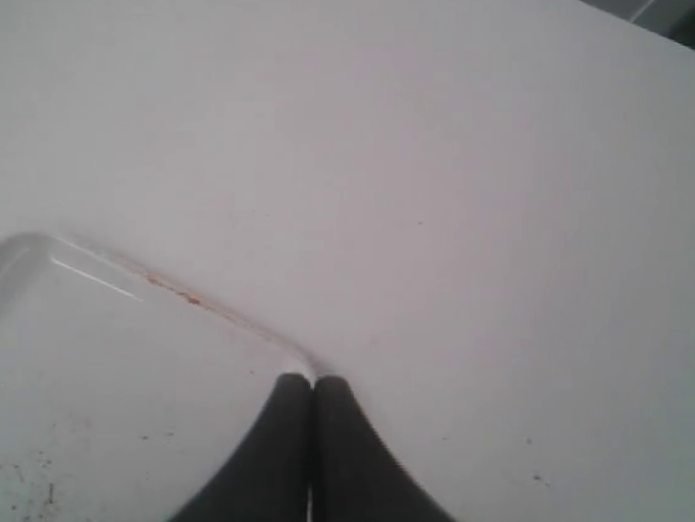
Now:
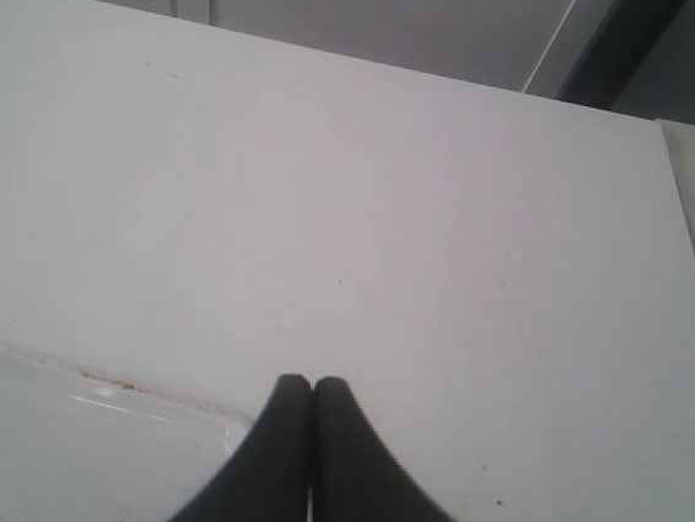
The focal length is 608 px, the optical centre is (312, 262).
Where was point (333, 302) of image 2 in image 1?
[406, 245]
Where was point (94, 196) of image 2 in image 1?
[172, 81]
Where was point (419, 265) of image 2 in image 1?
[503, 219]
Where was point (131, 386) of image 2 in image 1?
[197, 301]
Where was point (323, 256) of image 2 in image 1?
[403, 192]
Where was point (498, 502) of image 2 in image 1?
[537, 478]
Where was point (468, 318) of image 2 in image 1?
[542, 286]
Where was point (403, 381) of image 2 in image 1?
[465, 341]
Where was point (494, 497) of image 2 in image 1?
[533, 473]
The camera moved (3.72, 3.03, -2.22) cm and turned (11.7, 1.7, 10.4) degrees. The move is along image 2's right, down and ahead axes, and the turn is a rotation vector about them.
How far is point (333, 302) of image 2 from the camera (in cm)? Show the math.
Same point in image 1: (406, 245)
Lens distortion: small
Corrected for the turn = (406, 245) rotated by (-11.7, -1.7, -10.4) degrees = (395, 354)
Disparity in x = 395 - 333 = 62 px
Pixels from centre = 395 - 312 = 83 px
Depth = (focal length * move right - pixels from centre * move ahead) / disparity = (608 * 3.72 - 83 * (-2.22)) / 62 = (2261.76 - (-184.26)) / 62 = 2446.02 / 62 = 39.5 cm
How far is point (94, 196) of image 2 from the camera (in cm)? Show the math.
Same point in image 1: (172, 81)
Lens distortion: small
Corrected for the turn = (172, 81) rotated by (-11.7, -1.7, -10.4) degrees = (139, 237)
Disparity in x = 139 - 94 = 45 px
Pixels from centre = 139 - 312 = -173 px
Depth = (focal length * move right - pixels from centre * move ahead) / disparity = (608 * 3.72 - (-173) * (-2.22)) / 45 = (2261.76 - 384.06) / 45 = 1877.7 / 45 = 41.7 cm
